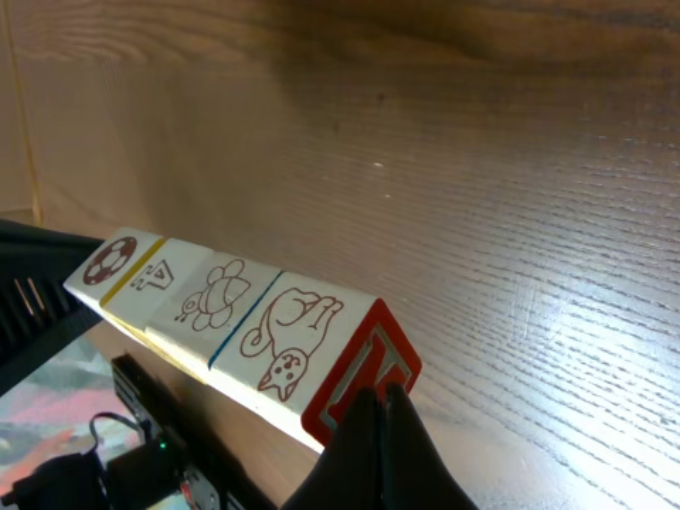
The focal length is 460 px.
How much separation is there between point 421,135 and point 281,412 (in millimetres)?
163

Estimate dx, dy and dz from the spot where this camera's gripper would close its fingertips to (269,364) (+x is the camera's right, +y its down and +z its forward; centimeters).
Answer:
(-2.1, -1.1, 0.5)

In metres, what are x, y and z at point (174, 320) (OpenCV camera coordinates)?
(-0.043, 0.017, 0.123)

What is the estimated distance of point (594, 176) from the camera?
0.548 feet

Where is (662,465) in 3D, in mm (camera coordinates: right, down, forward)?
(126, 82, 170)

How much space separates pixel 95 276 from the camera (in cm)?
15.7

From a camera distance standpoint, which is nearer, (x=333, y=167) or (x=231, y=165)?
(x=333, y=167)

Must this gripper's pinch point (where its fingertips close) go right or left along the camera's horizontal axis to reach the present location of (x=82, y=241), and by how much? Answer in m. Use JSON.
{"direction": "left", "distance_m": 0.105}

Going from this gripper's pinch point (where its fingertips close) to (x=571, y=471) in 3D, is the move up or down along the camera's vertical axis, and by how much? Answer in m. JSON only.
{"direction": "down", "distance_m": 0.062}

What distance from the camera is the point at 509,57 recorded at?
0.181 metres

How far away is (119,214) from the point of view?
0.556 meters

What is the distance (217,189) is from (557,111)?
10.70 inches

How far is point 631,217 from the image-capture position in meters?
0.160

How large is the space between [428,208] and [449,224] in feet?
0.047

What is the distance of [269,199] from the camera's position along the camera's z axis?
0.324 m

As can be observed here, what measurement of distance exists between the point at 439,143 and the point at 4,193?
87.6cm

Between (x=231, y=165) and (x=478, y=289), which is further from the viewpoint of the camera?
(x=231, y=165)

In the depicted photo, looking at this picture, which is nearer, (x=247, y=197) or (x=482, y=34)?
(x=482, y=34)

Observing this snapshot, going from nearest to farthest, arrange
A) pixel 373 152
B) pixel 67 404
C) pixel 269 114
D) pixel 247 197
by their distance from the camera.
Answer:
pixel 373 152
pixel 269 114
pixel 247 197
pixel 67 404

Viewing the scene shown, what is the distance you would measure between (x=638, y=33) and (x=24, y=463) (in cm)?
119.1

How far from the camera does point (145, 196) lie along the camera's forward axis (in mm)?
487

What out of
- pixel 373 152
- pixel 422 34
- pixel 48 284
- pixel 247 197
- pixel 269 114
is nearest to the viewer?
pixel 48 284

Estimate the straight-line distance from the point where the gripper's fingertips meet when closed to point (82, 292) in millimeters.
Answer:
110

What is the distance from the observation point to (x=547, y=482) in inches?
8.23

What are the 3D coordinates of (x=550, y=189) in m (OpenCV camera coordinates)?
(0.085, -0.027, 0.180)

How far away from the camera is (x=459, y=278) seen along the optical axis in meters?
0.222

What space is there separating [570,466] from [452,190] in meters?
0.136
